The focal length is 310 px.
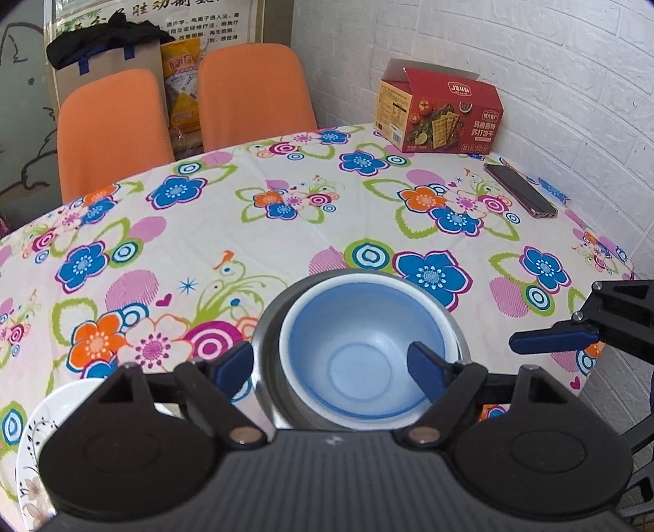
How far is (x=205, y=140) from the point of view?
766 millimetres

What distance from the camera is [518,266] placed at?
32.0 cm

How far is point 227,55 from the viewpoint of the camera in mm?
692

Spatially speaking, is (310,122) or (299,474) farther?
(310,122)

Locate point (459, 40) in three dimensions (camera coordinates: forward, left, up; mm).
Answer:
(497, -275, 521)

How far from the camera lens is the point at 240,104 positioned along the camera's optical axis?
77.5cm

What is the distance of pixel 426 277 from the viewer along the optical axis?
29.5 cm

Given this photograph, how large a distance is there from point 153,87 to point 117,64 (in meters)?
0.338

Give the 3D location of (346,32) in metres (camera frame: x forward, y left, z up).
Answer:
(0.780, -0.027, 0.790)

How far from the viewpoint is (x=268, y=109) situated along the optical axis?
830 millimetres

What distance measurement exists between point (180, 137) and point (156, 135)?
313 mm

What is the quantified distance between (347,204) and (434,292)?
0.515ft

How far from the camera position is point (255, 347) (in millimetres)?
179

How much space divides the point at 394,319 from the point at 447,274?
10.8 centimetres

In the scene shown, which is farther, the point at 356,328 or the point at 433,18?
the point at 433,18

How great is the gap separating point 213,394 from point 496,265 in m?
0.328

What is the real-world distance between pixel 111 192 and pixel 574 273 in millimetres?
681

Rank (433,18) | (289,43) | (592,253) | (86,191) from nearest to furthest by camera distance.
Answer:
(592,253) < (433,18) < (86,191) < (289,43)

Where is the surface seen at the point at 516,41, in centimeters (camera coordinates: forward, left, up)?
(39.1, -35.5, 45.6)

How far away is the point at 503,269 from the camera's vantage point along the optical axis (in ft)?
1.027

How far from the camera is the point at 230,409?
0.223ft

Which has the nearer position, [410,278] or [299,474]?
[299,474]

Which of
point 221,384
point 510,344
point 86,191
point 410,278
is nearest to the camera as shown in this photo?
point 221,384
